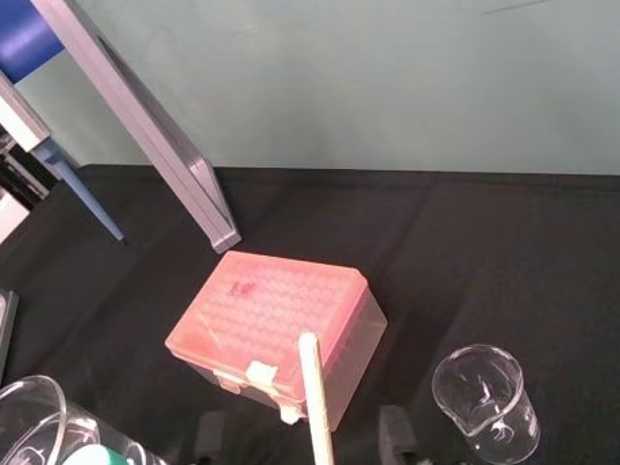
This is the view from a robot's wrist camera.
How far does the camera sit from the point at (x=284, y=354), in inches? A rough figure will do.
12 in.
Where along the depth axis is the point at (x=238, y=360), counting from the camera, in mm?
306 mm.
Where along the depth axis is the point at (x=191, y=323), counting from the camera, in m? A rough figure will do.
0.35 m.
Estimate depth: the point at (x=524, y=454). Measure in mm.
255 mm.
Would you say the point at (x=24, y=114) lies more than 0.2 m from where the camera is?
Yes.
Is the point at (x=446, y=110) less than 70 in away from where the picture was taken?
Yes.
